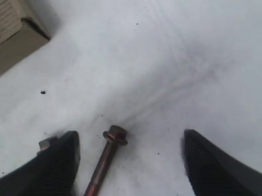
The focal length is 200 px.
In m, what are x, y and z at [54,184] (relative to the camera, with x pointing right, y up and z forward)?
(-0.033, -0.041, 0.086)

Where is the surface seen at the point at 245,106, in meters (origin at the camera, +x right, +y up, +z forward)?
(0.091, -0.014, 0.164)

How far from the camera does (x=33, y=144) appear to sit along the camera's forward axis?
0.176 metres

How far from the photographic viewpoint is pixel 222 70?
0.167 m

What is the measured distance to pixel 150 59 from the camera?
0.174 meters

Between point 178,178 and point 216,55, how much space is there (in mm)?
106

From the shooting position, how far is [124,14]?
179mm

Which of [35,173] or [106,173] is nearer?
[35,173]

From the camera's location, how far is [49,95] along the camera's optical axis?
0.585ft

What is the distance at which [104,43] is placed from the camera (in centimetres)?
17.8

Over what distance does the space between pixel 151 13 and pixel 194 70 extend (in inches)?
2.47

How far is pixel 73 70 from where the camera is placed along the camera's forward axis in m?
0.178

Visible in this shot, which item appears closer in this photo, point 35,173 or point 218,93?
point 35,173

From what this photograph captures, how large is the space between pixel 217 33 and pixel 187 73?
4.3 cm

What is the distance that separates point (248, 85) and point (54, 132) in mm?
167

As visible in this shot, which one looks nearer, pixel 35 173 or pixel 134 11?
pixel 35 173

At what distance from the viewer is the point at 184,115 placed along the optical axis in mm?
167
